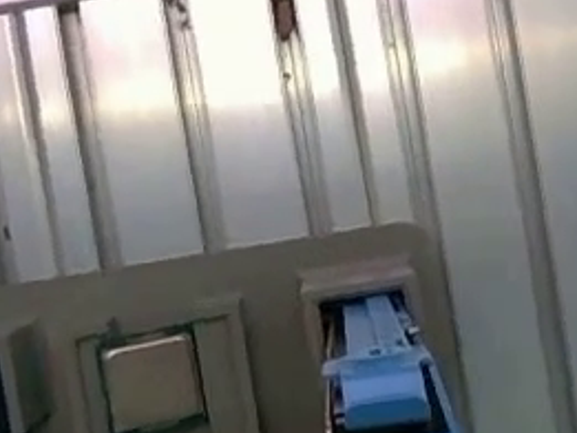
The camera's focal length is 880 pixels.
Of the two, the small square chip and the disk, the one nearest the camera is the disk.
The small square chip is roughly 3.2 centimetres across.
